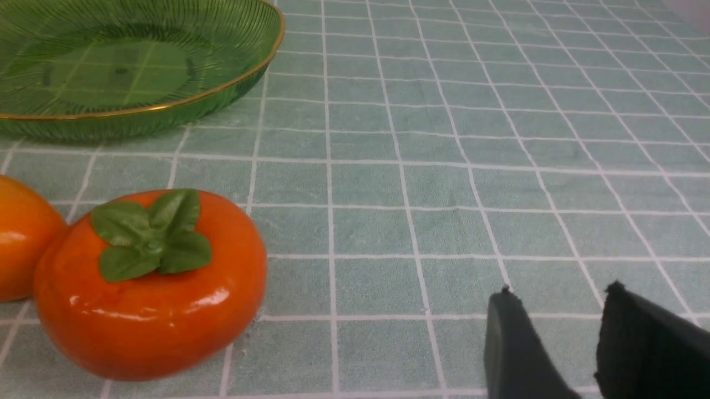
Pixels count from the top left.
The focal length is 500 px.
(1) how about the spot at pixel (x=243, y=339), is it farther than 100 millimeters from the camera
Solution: yep
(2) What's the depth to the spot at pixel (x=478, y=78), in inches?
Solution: approximately 17.3 inches
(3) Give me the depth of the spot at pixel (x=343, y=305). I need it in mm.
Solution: approximately 253 millimeters
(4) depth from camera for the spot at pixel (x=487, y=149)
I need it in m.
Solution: approximately 0.364 meters
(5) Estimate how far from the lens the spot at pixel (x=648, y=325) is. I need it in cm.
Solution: approximately 9.9 centimeters
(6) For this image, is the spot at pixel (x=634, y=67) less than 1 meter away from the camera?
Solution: yep
